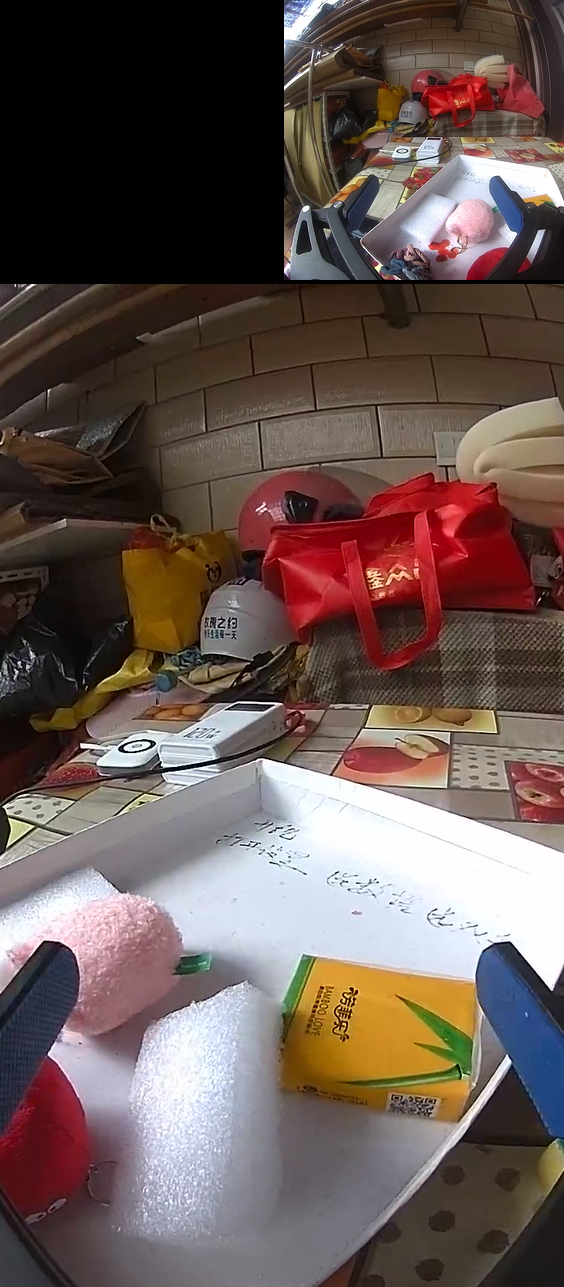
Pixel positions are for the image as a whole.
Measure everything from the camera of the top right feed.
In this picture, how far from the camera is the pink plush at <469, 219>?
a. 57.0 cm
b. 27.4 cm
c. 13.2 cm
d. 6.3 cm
c
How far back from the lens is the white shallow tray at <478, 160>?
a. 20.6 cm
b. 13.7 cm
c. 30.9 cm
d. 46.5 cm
c
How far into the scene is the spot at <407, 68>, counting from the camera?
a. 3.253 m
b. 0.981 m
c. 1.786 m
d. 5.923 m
b
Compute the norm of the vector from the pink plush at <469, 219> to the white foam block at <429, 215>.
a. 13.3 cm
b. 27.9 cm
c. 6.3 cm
c
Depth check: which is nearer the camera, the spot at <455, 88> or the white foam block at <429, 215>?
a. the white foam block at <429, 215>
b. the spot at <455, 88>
a
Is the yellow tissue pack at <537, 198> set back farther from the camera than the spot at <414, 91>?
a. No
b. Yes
a
